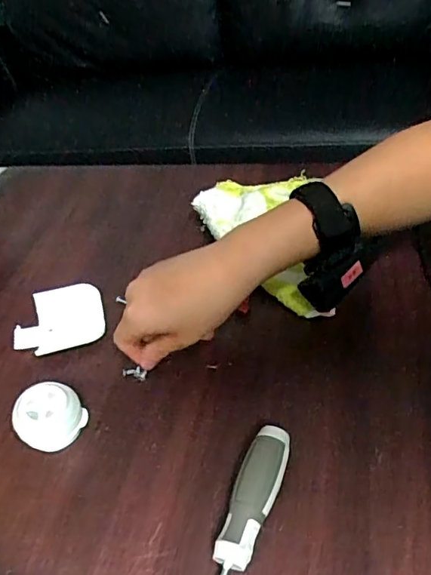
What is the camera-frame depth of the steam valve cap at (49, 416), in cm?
37.3
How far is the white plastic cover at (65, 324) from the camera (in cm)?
46.9
